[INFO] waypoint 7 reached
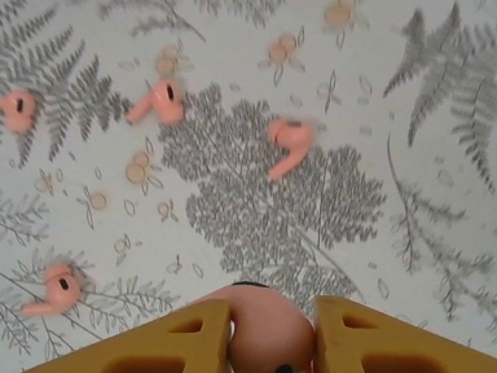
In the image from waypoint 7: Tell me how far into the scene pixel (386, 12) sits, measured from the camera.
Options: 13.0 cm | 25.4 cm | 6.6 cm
25.4 cm
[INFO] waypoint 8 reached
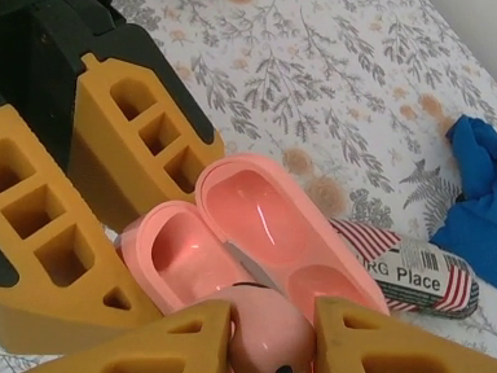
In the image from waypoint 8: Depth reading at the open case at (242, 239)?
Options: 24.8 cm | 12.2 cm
12.2 cm
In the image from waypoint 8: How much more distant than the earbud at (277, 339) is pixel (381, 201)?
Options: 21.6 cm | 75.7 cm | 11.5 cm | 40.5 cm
40.5 cm
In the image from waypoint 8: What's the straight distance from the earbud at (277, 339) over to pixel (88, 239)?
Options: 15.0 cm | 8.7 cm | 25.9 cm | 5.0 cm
5.0 cm
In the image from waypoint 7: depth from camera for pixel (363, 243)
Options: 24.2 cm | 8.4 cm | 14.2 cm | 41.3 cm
24.2 cm
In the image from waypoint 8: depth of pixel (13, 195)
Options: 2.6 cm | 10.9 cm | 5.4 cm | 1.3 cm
10.9 cm
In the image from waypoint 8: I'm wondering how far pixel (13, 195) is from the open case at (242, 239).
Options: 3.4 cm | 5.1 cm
5.1 cm
